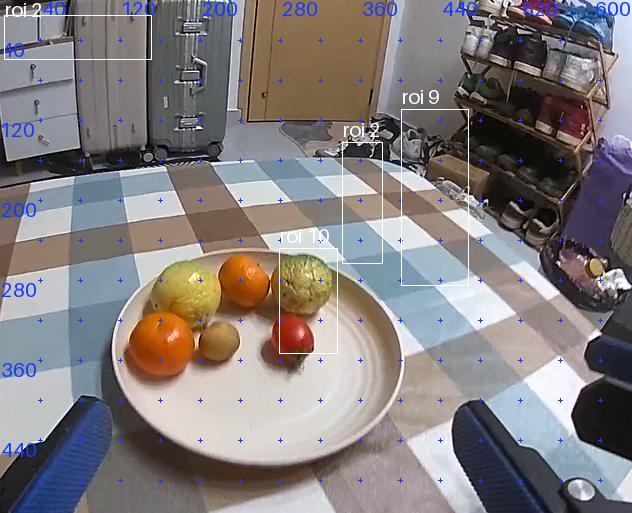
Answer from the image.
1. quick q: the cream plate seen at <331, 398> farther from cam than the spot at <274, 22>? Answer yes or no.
No.
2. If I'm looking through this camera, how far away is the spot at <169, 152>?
182.8 centimeters.
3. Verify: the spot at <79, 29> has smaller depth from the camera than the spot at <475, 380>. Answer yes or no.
No.
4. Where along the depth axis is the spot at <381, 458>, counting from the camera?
25.8 centimeters.
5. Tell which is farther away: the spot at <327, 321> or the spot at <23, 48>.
The spot at <23, 48>.
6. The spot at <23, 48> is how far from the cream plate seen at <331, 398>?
187.2 centimeters.
